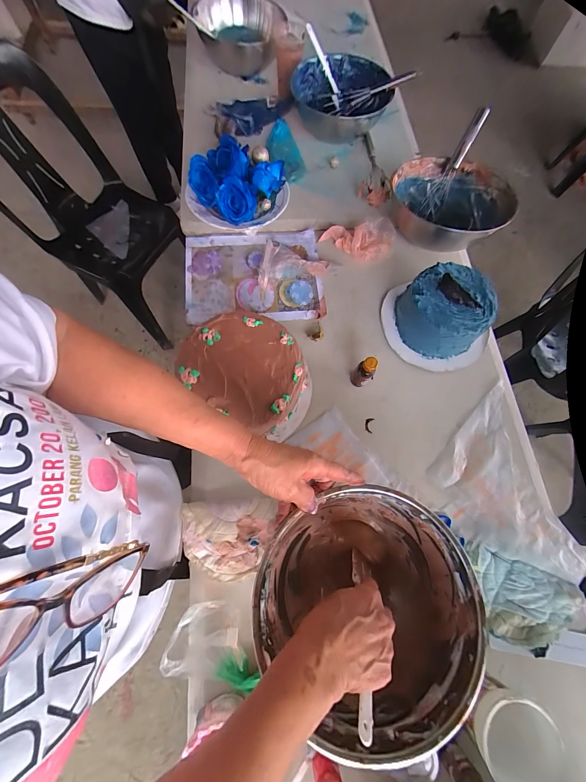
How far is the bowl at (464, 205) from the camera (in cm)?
62.3
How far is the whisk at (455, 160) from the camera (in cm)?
62.5
